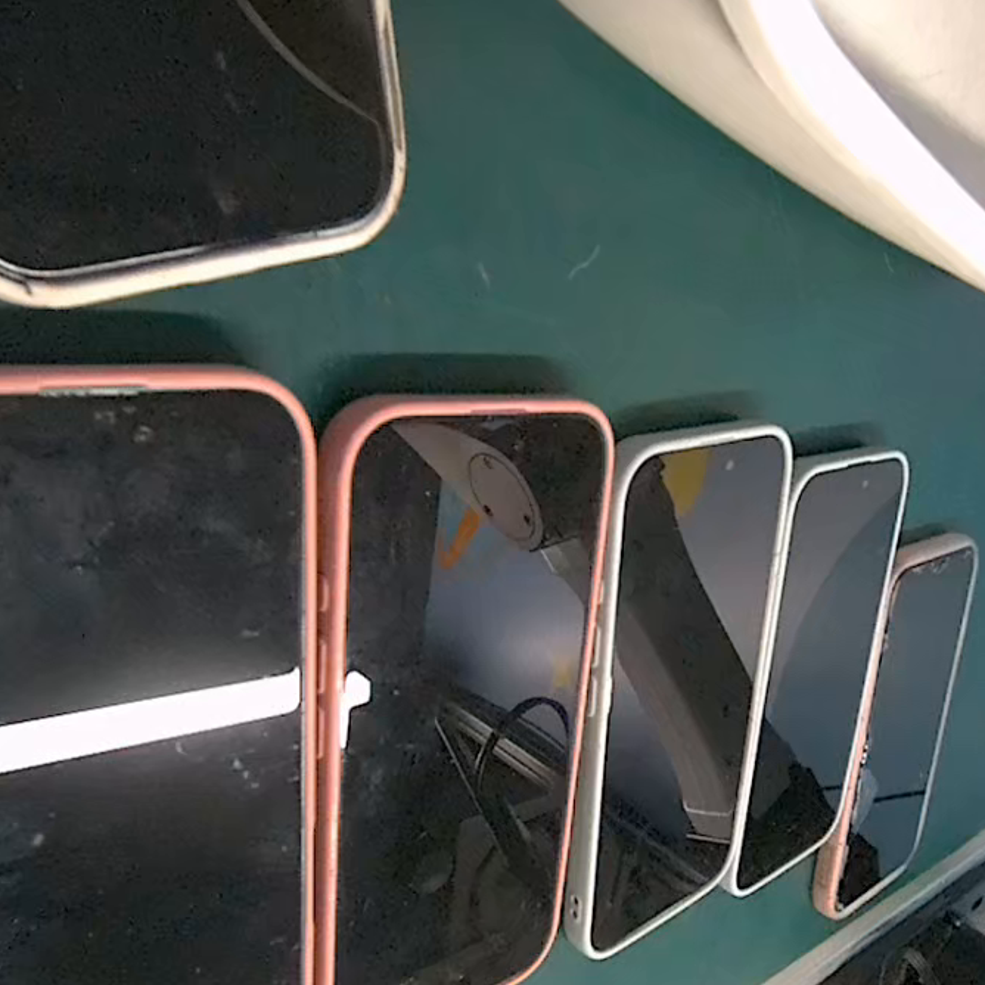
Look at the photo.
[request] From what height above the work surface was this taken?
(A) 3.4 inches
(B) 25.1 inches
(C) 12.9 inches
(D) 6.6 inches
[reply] (D)
